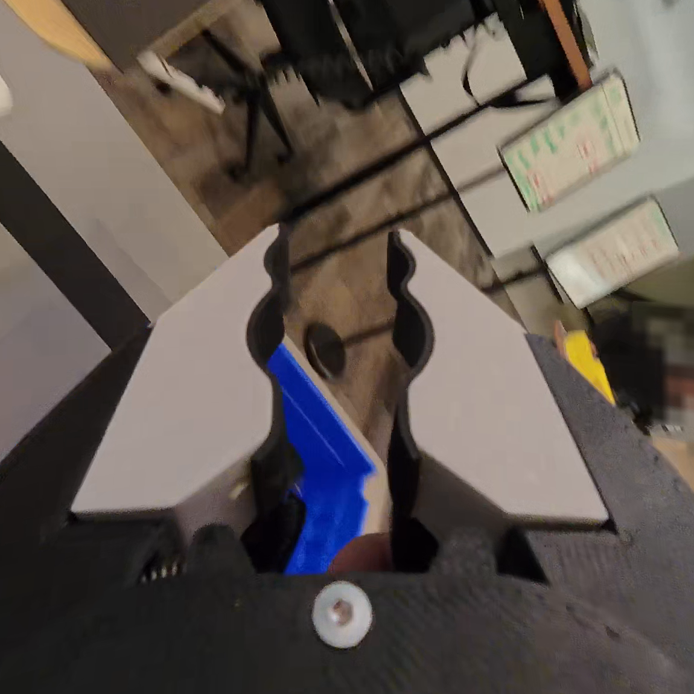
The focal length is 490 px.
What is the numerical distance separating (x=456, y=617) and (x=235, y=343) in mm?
56

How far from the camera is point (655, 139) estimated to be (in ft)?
12.460

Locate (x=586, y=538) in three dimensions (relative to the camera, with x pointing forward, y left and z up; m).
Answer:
(0.066, -0.030, -0.023)

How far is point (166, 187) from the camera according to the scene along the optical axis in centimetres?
48.6

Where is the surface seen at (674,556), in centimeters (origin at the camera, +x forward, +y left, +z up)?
(6.4, -3.9, -2.4)

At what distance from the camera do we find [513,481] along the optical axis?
0.071 meters

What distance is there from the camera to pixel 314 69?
1.360 m

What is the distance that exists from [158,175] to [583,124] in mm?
1104

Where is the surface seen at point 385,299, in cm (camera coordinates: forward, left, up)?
(260.5, -20.2, 29.1)

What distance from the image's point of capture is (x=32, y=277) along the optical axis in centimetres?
35.1

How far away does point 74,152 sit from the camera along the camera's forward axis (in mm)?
406

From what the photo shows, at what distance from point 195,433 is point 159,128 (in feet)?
5.789

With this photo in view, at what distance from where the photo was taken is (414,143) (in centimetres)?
173.6

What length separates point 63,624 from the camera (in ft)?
0.174

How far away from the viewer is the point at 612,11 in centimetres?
332.0
